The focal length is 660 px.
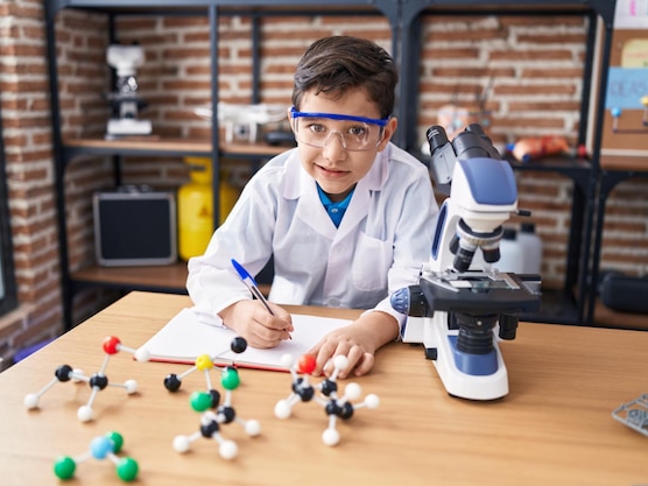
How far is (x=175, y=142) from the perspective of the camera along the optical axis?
9.07 ft

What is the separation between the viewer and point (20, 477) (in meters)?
0.80

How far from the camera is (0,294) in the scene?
8.44 ft

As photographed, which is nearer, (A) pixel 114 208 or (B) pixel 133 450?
(B) pixel 133 450

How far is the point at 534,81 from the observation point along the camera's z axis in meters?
2.74

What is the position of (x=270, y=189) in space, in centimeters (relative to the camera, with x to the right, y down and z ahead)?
(-12, -12, 151)

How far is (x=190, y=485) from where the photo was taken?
0.79m

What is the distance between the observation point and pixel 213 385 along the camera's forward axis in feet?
3.42

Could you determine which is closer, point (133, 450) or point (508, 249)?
point (133, 450)

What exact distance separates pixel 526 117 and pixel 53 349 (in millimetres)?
2204

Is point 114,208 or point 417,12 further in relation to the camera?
point 114,208

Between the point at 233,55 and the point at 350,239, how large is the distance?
5.60ft

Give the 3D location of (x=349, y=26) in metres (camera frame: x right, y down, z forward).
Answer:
(0.11, -0.92, 2.83)

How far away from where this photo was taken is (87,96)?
9.58 ft

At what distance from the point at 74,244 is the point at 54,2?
99 centimetres

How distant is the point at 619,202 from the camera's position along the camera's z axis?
9.13 ft

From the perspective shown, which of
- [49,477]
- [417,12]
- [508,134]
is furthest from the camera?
[508,134]

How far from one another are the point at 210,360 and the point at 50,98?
2.01 m

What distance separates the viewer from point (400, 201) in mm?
1508

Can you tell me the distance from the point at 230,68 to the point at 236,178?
0.50m

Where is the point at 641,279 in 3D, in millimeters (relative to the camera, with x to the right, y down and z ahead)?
(1209, 137, 2515)

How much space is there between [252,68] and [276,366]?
211cm

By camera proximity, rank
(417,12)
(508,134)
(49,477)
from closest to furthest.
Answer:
(49,477), (417,12), (508,134)
